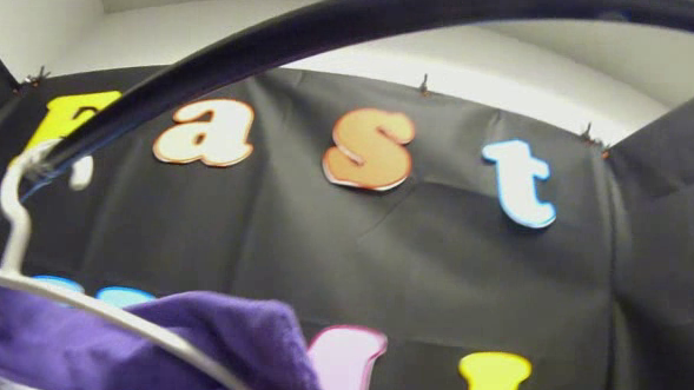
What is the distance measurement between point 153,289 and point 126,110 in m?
0.619

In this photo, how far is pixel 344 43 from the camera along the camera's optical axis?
0.320 ft

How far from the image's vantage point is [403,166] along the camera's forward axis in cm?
86.5

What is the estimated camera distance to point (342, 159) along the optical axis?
2.800ft

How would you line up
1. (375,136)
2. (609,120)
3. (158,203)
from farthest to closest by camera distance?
(609,120) > (375,136) > (158,203)

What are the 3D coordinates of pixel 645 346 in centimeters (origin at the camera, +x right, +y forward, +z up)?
(71.5, 61.7, -34.5)

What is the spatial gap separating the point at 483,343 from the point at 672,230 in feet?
2.027

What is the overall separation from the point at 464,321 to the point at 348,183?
0.409 m

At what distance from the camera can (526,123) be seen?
3.465ft

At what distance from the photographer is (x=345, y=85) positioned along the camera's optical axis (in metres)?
1.014

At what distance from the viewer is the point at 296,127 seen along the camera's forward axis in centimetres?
89.9

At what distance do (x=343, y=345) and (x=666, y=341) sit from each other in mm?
744

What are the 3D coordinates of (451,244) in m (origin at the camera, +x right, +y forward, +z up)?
(0.223, 0.772, -0.113)

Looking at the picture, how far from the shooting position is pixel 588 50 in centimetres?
184.6

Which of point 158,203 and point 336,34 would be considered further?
point 158,203

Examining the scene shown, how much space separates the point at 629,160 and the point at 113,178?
141.8cm

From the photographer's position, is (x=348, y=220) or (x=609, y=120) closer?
(x=348, y=220)

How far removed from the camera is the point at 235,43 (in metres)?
0.103

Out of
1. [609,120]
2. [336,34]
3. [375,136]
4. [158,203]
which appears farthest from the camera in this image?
[609,120]

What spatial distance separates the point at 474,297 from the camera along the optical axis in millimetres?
713

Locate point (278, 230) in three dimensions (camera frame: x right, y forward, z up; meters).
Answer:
(-0.135, 0.736, -0.077)

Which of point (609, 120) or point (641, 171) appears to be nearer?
point (641, 171)

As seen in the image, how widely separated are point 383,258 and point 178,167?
50.2cm
